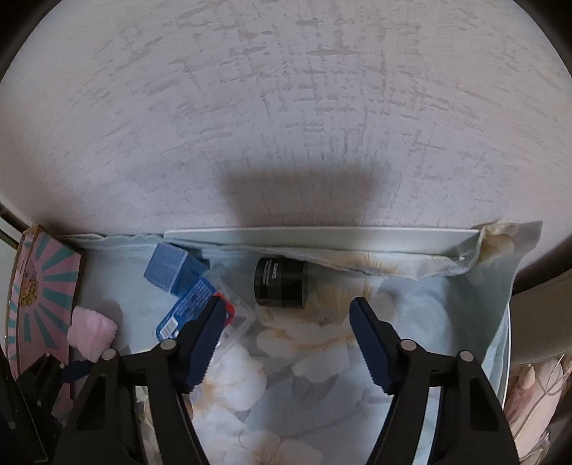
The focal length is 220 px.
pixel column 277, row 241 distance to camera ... 148 mm.
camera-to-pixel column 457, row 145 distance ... 64 mm.
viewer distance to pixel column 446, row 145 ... 67 mm.
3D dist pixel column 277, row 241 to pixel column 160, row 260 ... 89 mm.
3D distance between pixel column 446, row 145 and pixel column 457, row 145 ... 6 mm.
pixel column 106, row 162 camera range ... 87 mm.
